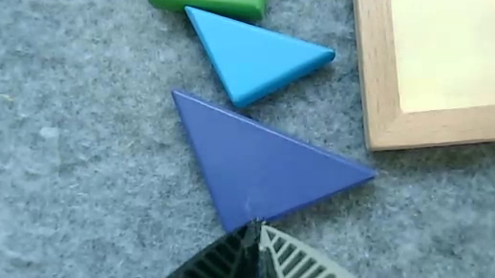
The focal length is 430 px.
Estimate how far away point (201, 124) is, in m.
0.126
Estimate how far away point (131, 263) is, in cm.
13.4
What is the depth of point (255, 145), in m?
0.124
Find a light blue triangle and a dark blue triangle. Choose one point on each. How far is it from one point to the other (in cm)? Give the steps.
Light blue triangle: at (254, 60), depth ≈ 12.7 cm
Dark blue triangle: at (264, 165), depth ≈ 12.4 cm
Difference across the image ≈ 3.1 cm
Depth difference = 12.7 − 12.4 = 0.3 cm
Distance = √(difference across the image² + depth difference²) = √(3.1² + 0.3²) = 3.1 cm
